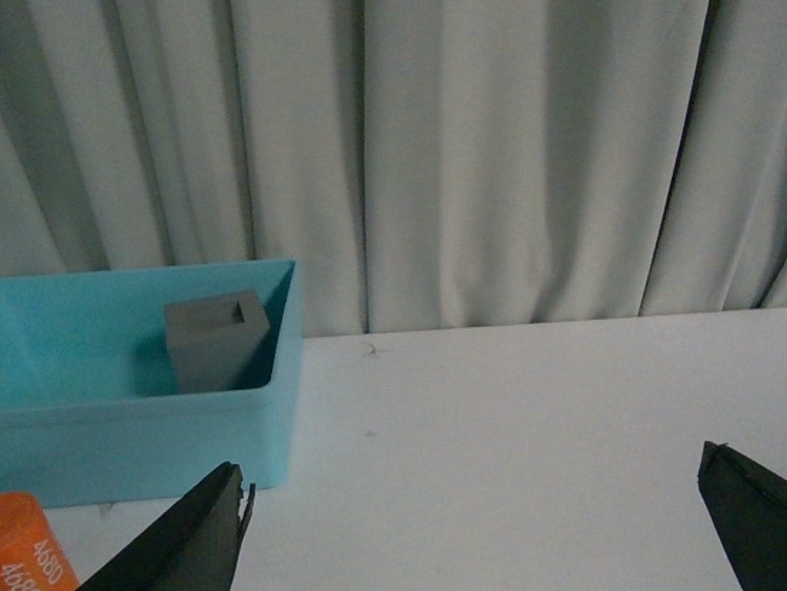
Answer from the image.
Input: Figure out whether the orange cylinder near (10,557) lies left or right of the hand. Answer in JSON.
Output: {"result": "left"}
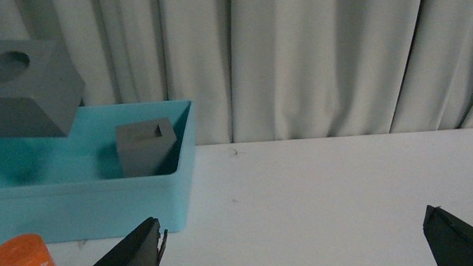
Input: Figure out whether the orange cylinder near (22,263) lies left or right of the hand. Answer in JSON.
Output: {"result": "left"}
